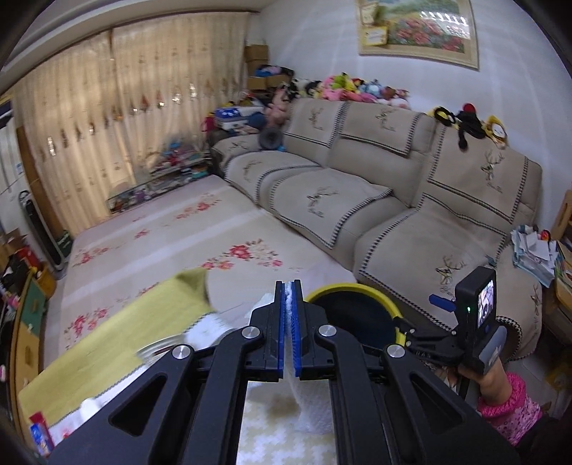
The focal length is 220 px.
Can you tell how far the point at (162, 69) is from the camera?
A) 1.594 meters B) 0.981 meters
A) 1.594 meters
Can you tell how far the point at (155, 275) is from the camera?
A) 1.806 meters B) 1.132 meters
B) 1.132 meters
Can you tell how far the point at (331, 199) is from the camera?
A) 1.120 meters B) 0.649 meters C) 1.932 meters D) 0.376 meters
A) 1.120 meters
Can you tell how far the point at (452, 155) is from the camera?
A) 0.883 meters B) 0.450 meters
A) 0.883 meters
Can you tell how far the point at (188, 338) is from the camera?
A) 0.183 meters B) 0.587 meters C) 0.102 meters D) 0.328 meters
D) 0.328 meters
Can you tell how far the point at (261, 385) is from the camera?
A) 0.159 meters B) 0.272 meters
B) 0.272 meters
